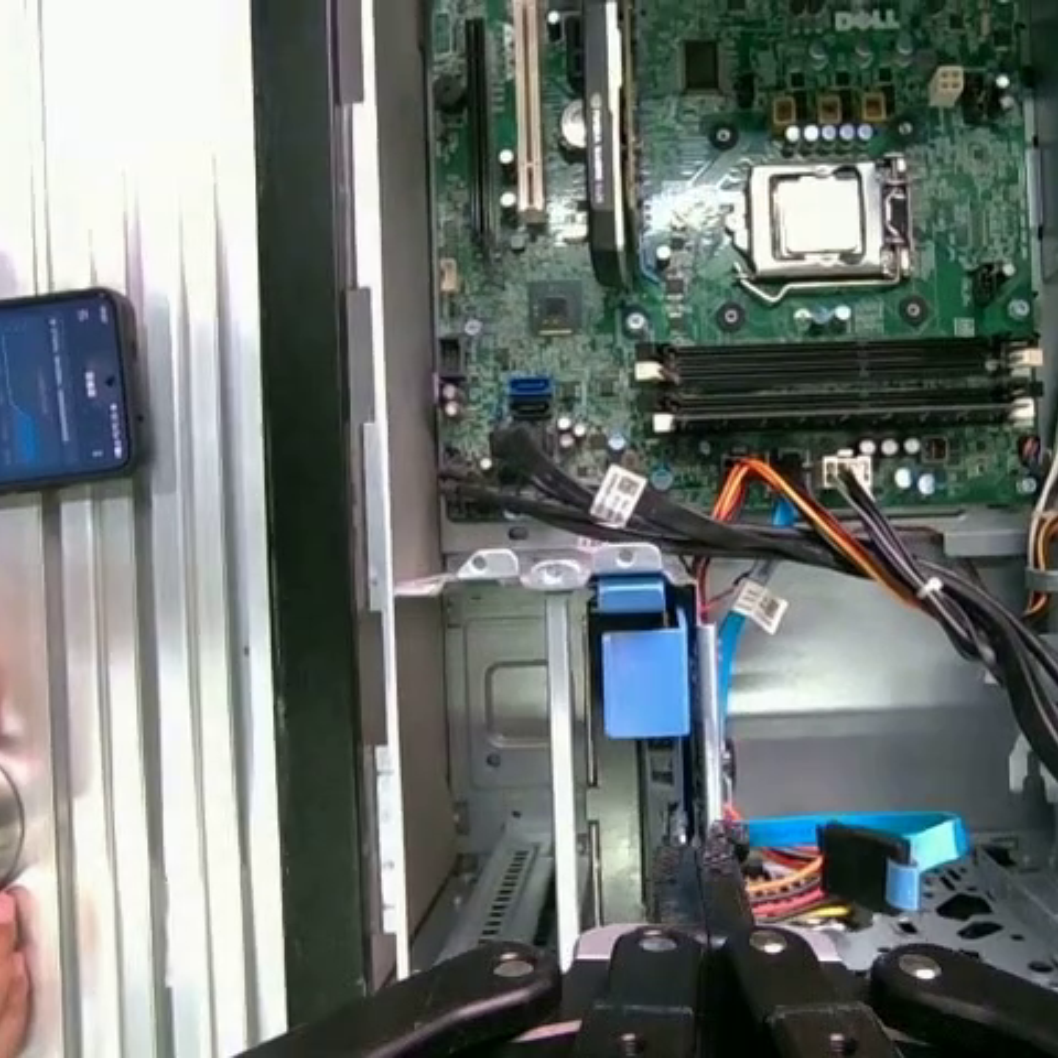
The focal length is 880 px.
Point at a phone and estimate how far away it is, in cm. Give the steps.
Position in the image: (29, 391)
Endpoints: (24, 299), (43, 487)
Apparent size = √((43 − 24)² + (487 − 299)²) = 189 px
Real size ≈ 8.0 cm
Distance = focal length × real size ÷ apparent size = 880 × 8.0 ÷ 189 = 37.2 cm
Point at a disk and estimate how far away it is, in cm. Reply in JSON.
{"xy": [644, 679], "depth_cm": 21.6}
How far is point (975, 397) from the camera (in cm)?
34.8
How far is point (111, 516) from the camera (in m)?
0.374
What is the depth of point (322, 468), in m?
0.199
